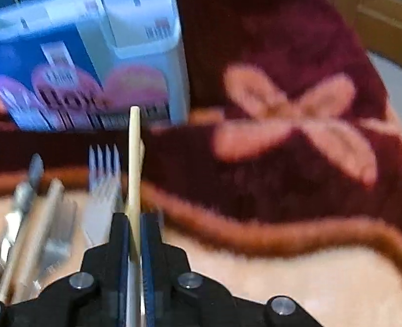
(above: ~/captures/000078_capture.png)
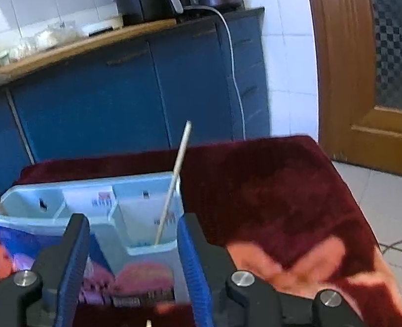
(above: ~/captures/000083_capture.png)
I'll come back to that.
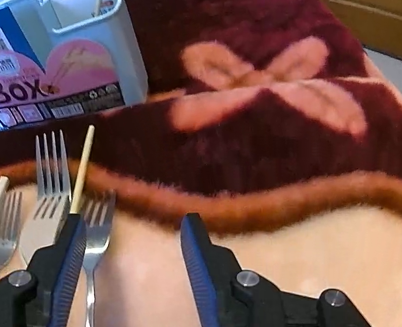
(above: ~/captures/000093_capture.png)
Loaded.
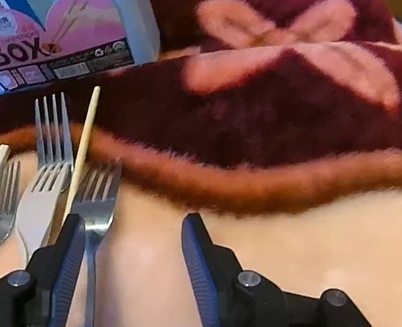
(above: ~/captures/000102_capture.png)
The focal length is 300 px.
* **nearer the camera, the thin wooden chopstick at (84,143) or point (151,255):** point (151,255)
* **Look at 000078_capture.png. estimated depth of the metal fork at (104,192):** 20.6 cm
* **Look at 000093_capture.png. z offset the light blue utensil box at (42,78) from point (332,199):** 4.0 cm
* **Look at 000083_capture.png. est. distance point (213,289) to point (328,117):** 149.8 cm
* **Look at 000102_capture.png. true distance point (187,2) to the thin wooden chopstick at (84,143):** 16.7 cm
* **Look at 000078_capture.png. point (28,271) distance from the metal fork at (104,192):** 8.1 cm
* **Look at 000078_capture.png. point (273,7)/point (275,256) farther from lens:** point (273,7)
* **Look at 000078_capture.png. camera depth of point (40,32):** 17.3 cm
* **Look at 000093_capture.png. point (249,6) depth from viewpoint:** 31.9 cm
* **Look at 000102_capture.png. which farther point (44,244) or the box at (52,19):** the box at (52,19)
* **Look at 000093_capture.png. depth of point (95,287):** 13.8 cm
